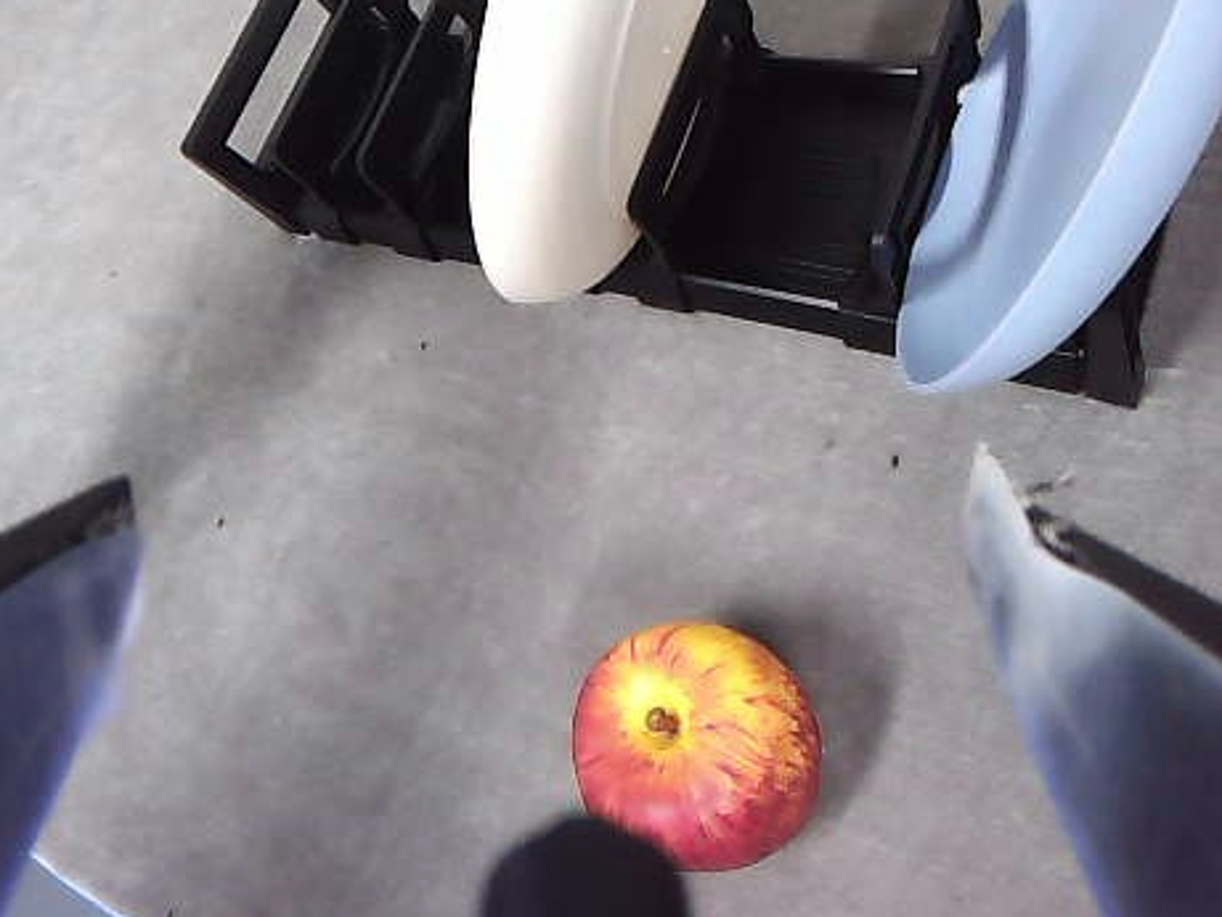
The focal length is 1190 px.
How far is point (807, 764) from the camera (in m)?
0.354
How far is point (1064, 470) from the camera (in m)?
0.395
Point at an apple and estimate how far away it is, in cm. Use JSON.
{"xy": [695, 735], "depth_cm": 34.7}
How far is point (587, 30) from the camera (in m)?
0.346
